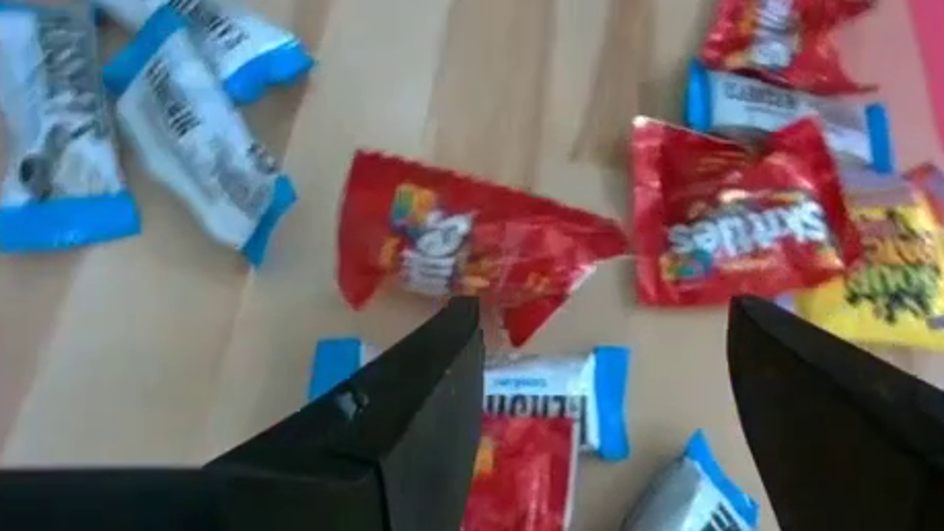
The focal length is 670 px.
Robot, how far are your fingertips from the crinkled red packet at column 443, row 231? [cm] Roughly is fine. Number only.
6
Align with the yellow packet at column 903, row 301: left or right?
right
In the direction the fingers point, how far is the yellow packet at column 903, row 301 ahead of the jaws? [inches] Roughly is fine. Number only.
4
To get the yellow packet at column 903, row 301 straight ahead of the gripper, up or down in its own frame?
down
